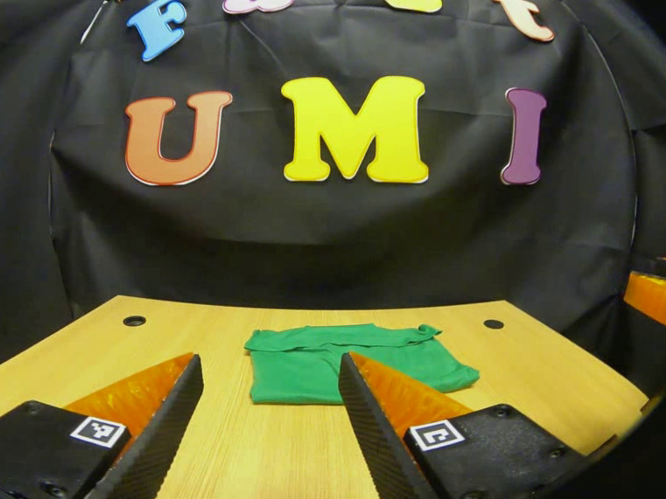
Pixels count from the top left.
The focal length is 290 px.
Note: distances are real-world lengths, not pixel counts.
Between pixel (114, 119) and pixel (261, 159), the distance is 47.1 cm.
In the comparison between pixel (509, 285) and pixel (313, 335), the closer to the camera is pixel (313, 335).
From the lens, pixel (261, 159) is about 61.0 cm away.
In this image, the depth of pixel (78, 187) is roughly 55.1 cm.
